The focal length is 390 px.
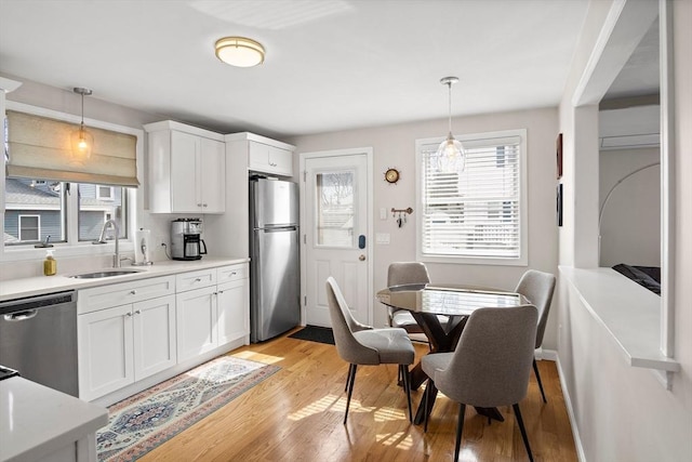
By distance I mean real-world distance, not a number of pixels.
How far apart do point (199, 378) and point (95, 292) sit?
114cm

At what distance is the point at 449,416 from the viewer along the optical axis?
2670 millimetres

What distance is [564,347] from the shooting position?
120 inches

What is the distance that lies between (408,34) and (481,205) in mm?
2254

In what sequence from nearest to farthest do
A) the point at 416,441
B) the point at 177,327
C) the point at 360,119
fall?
the point at 416,441 → the point at 177,327 → the point at 360,119

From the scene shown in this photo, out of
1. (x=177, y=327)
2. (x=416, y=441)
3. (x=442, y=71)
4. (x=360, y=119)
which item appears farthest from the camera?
(x=360, y=119)

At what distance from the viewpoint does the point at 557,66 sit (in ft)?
8.95

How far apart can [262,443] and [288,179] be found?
3.27m

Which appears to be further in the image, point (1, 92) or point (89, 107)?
point (89, 107)

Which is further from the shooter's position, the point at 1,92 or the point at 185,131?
the point at 185,131

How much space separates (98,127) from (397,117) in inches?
109

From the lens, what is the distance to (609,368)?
1.61 m

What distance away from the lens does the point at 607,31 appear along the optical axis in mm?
1564

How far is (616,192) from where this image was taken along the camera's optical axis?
12.3 feet

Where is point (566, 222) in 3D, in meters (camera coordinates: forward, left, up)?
(2.94, -1.65, 0.07)

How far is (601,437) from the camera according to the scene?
171cm

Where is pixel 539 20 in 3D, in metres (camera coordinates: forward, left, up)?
(2.09, -1.03, 1.13)

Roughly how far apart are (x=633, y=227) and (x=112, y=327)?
14.9 feet

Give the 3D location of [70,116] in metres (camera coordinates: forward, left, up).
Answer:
(3.14, 2.21, 0.92)

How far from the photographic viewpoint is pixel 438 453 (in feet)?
7.34

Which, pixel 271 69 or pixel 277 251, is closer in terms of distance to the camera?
pixel 271 69

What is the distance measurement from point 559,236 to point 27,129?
4430 mm

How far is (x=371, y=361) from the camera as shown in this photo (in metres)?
2.54
